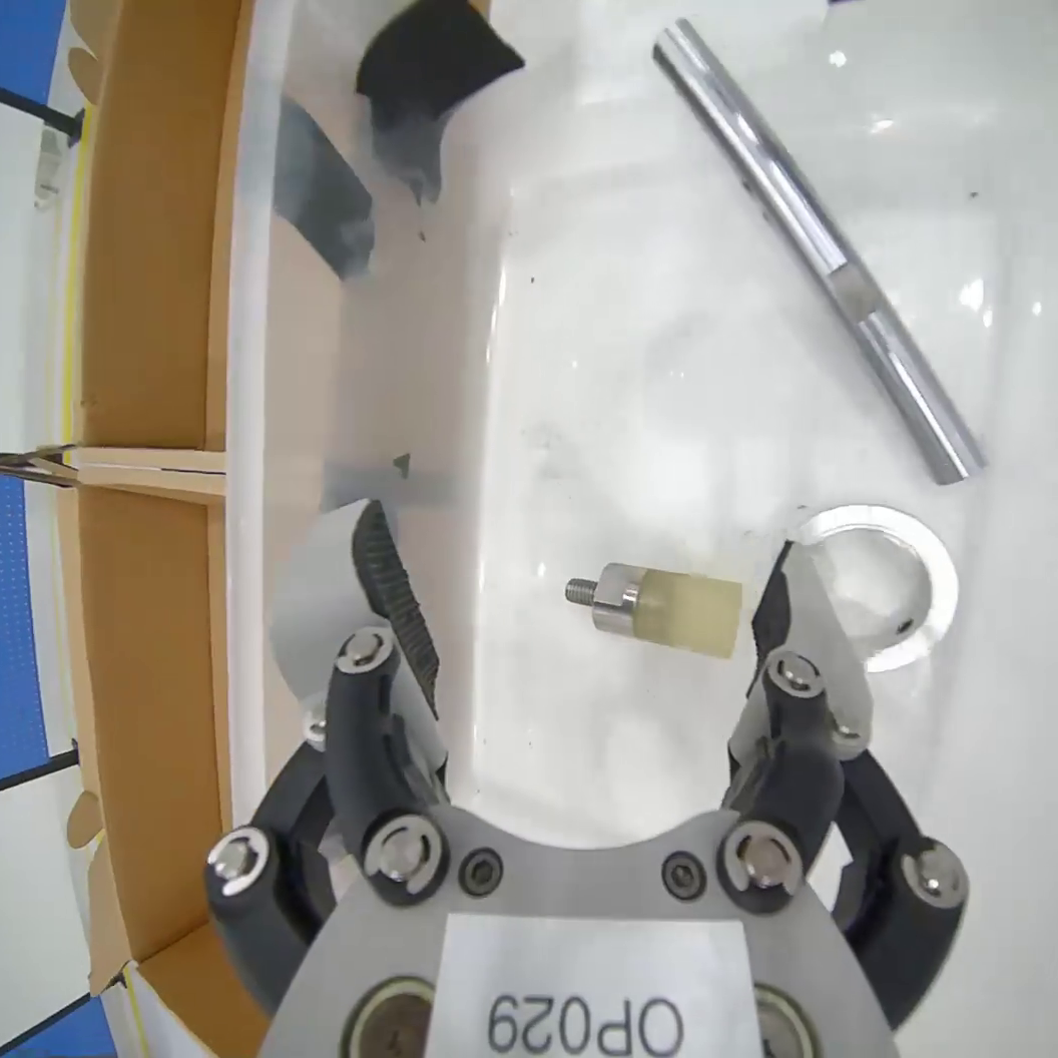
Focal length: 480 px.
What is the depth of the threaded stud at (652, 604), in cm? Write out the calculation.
Actual size ≈ 2.5 cm
Opposite edges: (645, 641), (659, 570)
Apparent size = √((659 - 645)² + (641 - 570)²) = 72 px
Distance = focal length × actual size / apparent size = 480 × 2.5 / 72 = 16.7 cm
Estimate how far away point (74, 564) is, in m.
0.256
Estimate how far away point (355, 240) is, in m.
0.148
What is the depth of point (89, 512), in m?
0.250
